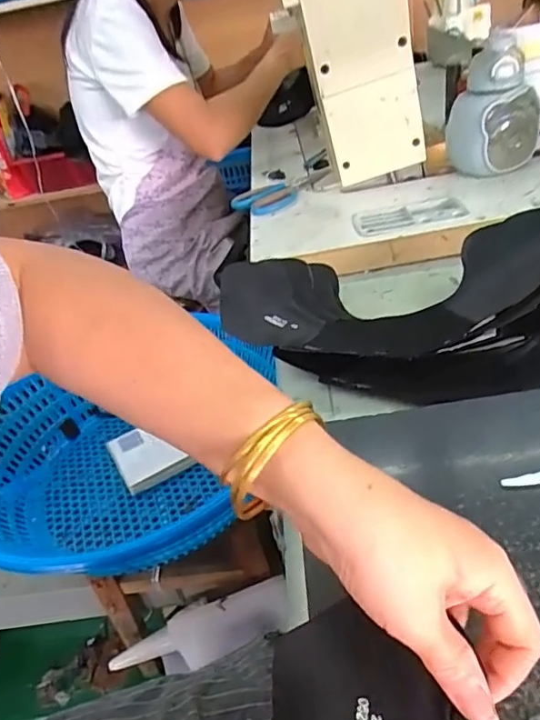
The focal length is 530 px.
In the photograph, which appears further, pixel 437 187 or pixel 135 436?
pixel 135 436

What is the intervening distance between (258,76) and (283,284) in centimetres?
64.6

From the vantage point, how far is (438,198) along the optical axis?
76.6cm

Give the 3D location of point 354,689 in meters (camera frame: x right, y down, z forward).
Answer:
(0.041, 0.161, 0.251)

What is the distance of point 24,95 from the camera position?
6.632 feet

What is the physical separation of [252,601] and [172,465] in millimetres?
246

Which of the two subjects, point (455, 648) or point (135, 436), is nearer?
point (455, 648)

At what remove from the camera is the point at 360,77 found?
30.38 inches

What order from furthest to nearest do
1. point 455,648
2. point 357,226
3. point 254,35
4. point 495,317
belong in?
point 254,35, point 357,226, point 495,317, point 455,648

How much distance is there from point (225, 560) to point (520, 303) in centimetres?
63.4

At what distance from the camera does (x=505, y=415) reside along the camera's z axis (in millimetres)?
397

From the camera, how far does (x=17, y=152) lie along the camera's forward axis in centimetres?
192.8

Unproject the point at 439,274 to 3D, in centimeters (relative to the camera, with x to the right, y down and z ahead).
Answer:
(21.2, -10.6, 66.7)

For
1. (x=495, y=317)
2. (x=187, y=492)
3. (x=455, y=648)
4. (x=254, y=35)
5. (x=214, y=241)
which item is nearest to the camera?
(x=455, y=648)

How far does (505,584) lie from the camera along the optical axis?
21.0 cm

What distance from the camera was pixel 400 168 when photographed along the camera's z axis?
836 mm

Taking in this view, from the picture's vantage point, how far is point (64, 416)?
3.267 feet

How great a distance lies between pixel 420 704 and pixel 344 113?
2.494 feet

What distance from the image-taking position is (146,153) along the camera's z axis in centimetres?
113.2

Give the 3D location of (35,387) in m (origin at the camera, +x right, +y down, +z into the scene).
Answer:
(-0.416, 0.051, 0.969)

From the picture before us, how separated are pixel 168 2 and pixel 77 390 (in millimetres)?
1112

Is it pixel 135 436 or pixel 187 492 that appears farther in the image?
pixel 135 436

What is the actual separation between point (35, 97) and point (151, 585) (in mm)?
2289
